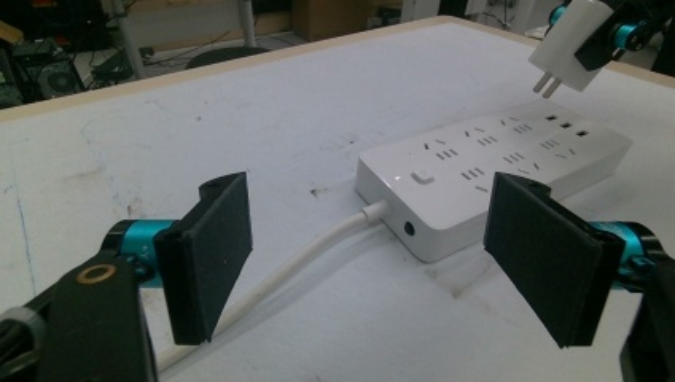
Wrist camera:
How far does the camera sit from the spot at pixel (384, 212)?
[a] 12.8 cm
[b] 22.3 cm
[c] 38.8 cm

b

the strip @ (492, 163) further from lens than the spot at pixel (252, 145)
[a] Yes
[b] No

b

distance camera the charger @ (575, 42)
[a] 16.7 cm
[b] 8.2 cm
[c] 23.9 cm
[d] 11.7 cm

c

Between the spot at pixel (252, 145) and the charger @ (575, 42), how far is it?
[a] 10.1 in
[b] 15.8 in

a

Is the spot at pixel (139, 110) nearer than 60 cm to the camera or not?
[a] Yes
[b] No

a

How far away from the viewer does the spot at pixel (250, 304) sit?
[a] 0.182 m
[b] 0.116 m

a

